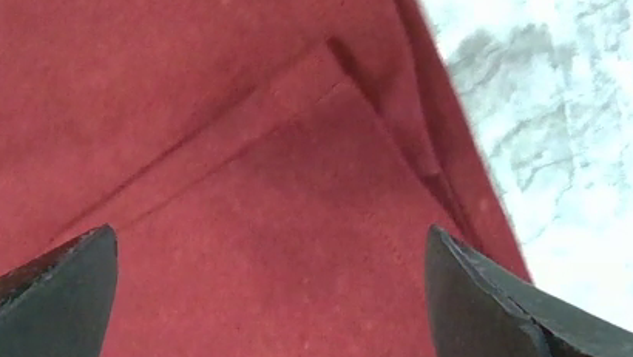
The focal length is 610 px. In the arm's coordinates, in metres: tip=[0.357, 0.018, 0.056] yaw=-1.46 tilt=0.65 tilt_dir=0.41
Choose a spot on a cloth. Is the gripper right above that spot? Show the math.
Cloth: at (164, 40)
Going straight down, the gripper lands at: (304, 193)
Error right in the picture: about -0.044 m
Error up in the picture: about 0.047 m
Picture right, in the arm's axes = (cos(yaw), sin(yaw)) = (cos(-1.46), sin(-1.46)) = (0.111, -0.994)
Picture up, in the arm's axes = (-sin(yaw), cos(yaw)) = (0.994, 0.111)
Move = error right * picture right + error up * picture up = -0.044 * (0.111, -0.994) + 0.047 * (0.994, 0.111) = (0.042, 0.049) m
Target = tip + move = (0.357, 0.018) + (0.042, 0.049) = (0.399, 0.067) m
Length of the move = sqrt(0.042^2 + 0.049^2) = 0.065 m
Lined up (within 0.02 m)? 0.065 >= 0.02, so no
